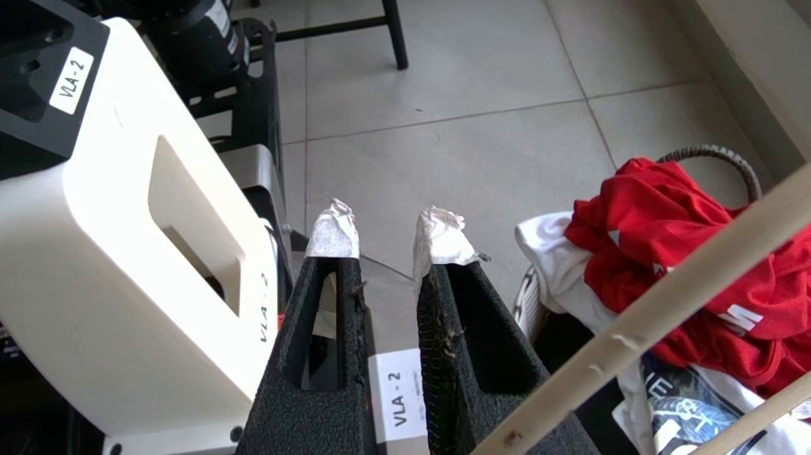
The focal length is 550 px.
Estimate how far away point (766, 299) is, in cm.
42.4
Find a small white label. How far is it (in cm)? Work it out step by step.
Position in the image: (395, 366)
Edge pixels: (392, 353), (403, 439)
Apparent size = sqrt((403 - 392)^2 + (439 - 353)^2) = 87 px
Real size ≈ 9.9 cm
Depth = focal length * real size / apparent size = 550 * 9.9 / 87 = 62.6 cm
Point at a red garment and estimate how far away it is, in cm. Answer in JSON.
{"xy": [796, 309], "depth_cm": 42.2}
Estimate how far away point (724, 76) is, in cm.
106.6
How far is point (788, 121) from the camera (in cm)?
89.7
